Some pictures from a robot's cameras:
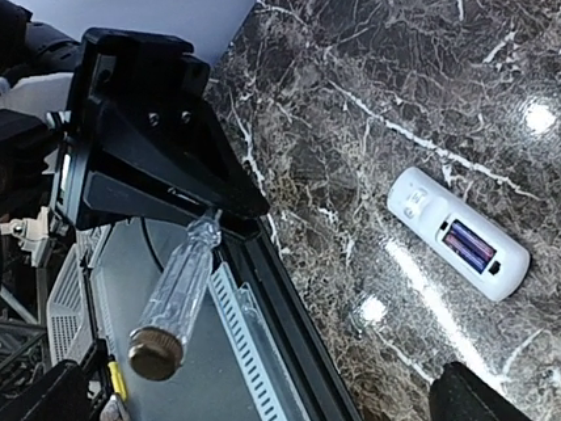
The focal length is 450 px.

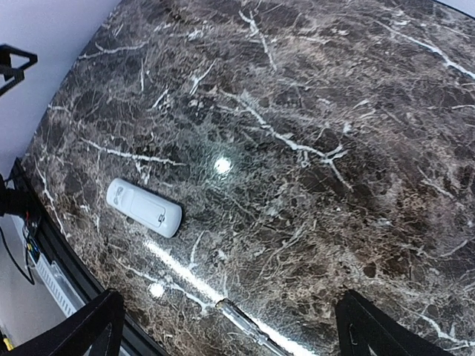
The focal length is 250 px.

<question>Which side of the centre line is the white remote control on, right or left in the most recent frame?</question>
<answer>left</answer>
